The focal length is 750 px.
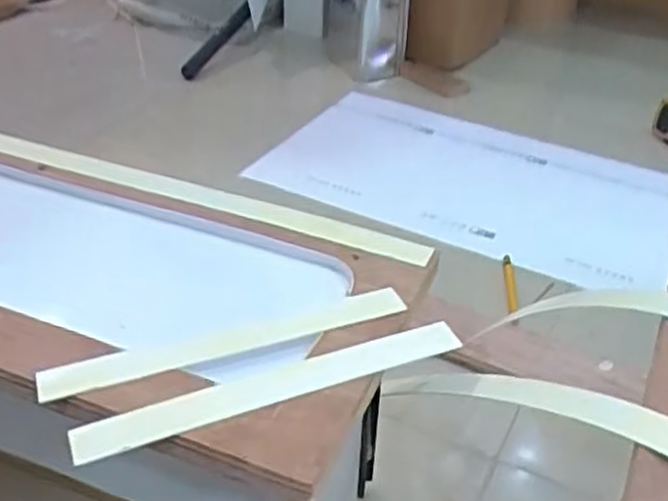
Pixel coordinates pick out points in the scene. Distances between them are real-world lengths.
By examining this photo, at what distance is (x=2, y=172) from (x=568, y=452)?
0.61m

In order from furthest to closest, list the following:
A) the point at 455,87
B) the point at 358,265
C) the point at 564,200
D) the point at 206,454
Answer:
the point at 455,87
the point at 564,200
the point at 358,265
the point at 206,454

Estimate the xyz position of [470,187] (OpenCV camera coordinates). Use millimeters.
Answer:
(250, -116, 1362)

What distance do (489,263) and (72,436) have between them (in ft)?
2.36

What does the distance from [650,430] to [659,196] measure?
882 mm

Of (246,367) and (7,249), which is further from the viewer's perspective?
(7,249)

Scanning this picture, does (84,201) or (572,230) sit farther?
(572,230)

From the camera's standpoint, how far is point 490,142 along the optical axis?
129.2 cm

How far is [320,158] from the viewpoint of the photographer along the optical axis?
1407mm

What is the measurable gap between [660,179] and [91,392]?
1023 mm

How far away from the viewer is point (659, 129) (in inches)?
51.20

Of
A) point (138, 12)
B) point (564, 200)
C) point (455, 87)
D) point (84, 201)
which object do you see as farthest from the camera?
point (138, 12)

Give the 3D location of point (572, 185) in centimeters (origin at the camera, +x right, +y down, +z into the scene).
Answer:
(40.8, -11.2, 126.2)

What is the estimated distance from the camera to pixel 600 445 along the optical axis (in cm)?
76.1

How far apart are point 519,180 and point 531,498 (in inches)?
26.67

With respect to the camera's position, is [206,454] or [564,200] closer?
[206,454]

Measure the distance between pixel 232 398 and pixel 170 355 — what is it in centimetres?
5.2

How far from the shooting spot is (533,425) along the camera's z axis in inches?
30.42

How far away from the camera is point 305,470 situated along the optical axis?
413mm

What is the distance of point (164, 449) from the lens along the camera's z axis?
0.44 metres

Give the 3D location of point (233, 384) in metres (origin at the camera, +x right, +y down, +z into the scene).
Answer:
(-0.062, 0.083, 0.469)

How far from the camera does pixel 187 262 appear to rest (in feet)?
2.09

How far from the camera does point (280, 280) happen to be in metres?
0.60
